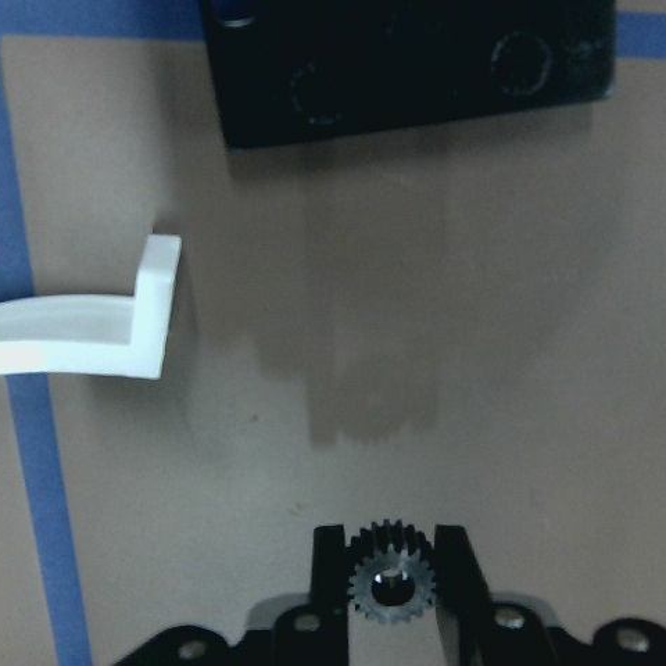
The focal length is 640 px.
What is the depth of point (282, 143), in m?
0.14
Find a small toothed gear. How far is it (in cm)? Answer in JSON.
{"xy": [389, 555], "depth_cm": 14.3}
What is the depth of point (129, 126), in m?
0.14
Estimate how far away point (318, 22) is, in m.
0.13
